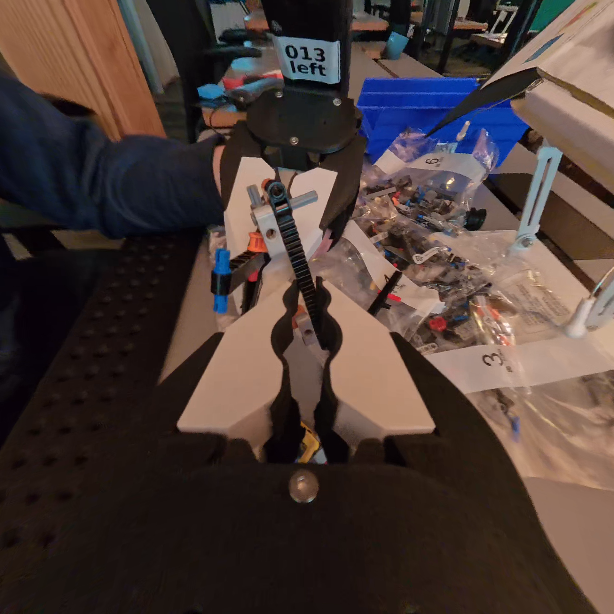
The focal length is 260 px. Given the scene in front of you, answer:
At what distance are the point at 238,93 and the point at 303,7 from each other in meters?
0.619

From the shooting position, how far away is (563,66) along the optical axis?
22.6 centimetres

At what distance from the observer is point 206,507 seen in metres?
0.046

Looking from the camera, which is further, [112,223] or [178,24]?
[178,24]

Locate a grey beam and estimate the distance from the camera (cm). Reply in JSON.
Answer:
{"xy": [269, 226], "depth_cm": 11.2}

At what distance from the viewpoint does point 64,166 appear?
0.290 m

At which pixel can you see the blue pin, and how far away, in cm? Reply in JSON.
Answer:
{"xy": [222, 261], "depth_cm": 9.0}

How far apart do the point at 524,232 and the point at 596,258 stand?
0.122 metres

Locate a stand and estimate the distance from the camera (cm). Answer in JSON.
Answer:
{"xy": [540, 192], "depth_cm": 30.2}

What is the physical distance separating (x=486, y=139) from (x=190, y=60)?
1.236 meters

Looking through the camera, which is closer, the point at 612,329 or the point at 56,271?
the point at 612,329

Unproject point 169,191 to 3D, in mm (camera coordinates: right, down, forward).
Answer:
(-168, -140, 313)

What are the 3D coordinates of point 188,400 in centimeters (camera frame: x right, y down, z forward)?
(-3.2, 2.5, 6.9)

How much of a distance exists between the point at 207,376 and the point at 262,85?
80.1 cm

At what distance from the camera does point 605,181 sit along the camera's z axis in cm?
18.7

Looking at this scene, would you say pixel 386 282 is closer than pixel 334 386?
No

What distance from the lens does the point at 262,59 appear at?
108.5 cm

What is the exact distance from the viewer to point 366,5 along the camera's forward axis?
12.428 ft

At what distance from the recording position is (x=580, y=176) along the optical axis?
520 mm

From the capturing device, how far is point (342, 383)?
75 millimetres
